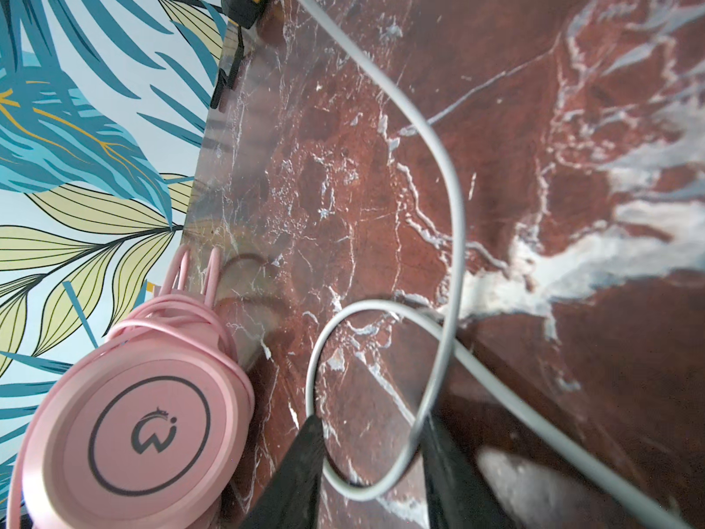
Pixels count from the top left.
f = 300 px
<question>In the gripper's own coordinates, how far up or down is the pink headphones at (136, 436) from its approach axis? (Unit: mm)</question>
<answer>down by 59 mm</answer>
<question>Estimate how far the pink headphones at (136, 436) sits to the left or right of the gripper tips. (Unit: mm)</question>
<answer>left by 120 mm</answer>
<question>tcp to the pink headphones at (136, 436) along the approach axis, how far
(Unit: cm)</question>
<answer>~3.9 cm</answer>
